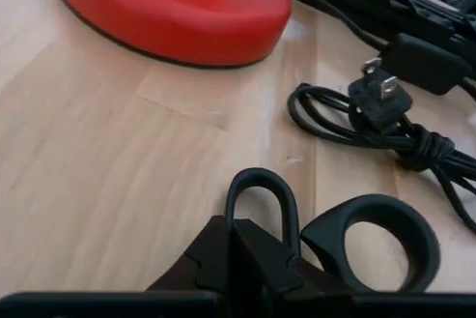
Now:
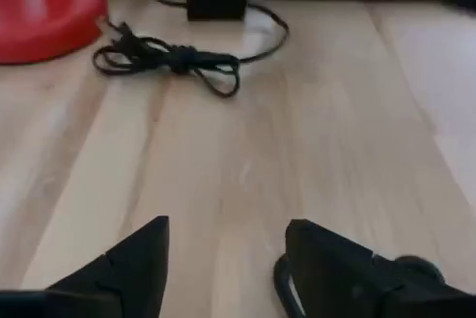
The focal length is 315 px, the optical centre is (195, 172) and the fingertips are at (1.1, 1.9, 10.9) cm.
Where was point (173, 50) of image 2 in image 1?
[422, 138]
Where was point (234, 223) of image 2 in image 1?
out of view
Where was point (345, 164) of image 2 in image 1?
out of view
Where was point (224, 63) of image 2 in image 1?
out of view
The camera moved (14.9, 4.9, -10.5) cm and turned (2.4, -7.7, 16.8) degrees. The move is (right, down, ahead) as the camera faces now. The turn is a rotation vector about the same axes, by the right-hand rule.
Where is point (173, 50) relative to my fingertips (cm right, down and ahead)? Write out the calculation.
Same point in image 1: (422, 138)
Lens distortion: small
Corrected for the turn = (422, 138) rotated by (-2.4, 7.7, -16.8) degrees = (470, 71)
Disparity in x = 470 - 173 = 297 px
Pixels from centre = 470 - 195 = 275 px
Depth = (focal length * move right - pixels from centre * move ahead) / disparity = (315 * 14.9 - 275 * (-10.5)) / 297 = (4693.5 - (-2887.5)) / 297 = 7581 / 297 = 25.5 cm
Right of the camera = (x - centre x) * depth / focal length = (173 - 195) * 25.5 / 315 = -1.8 cm
Down from the camera = (y - centre y) * depth / focal length = (50 - 172) * 25.5 / 315 = -9.9 cm
Offset = (right, down, depth) - fingertips = (-1.8, -9.9, 25.5) - (1.1, 1.9, 10.9) = (-2.9, -11.8, 14.6) cm
If I closed now, would that point be between the fingertips? no
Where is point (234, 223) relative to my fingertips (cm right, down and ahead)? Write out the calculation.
Same point in image 1: out of view, so can't triangulate
Estimated depth ≈ 17.1 cm
Right of the camera = (x - centre x) * depth / focal length = (234 - 195) * 17.1 / 315 = 2.1 cm
Down from the camera = (y - centre y) * depth / focal length = (223 - 172) * 17.1 / 315 = 2.8 cm
Offset = (right, down, depth) - fingertips = (2.1, 2.8, 17.1) - (1.1, 1.9, 10.9) = (1.0, 0.9, 6.2) cm
If I closed now, would that point be between the fingertips? no
